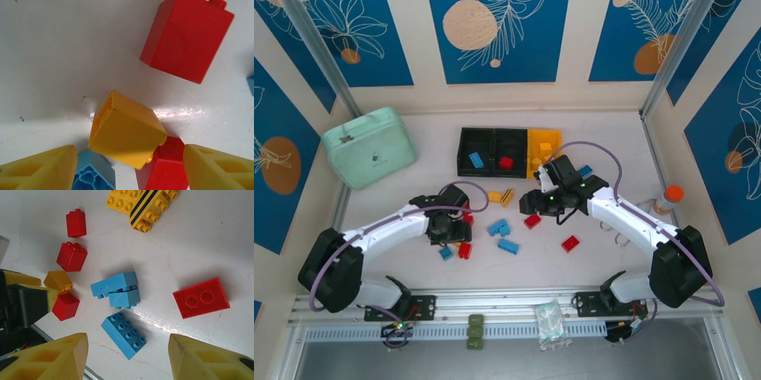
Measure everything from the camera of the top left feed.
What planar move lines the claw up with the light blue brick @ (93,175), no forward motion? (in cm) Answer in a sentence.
Shift 3 cm to the left and 4 cm down.
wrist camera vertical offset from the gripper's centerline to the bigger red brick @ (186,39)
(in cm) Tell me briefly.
Looks like 6 cm up.
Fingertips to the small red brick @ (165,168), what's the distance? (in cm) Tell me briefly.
About 3 cm straight-line.
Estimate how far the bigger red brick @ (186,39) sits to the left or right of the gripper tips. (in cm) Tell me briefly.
Roughly 3 cm to the right.
